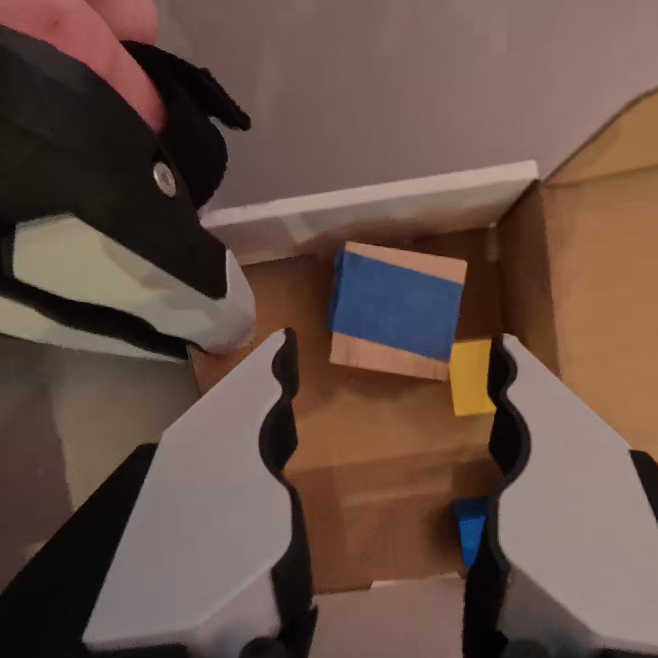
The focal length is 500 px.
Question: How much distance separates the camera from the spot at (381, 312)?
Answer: It's about 160 millimeters away.

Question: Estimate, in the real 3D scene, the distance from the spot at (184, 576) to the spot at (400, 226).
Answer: The distance is about 134 millimeters.

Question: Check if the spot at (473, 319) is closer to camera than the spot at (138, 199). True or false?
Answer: False.

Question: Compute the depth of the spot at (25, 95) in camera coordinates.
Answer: About 73 millimeters from the camera.

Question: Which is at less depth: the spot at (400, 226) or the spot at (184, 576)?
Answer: The spot at (184, 576) is the nearer one.

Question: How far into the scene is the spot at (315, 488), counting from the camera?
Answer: I'd say 204 millimeters.

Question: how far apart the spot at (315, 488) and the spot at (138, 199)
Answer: approx 146 millimeters

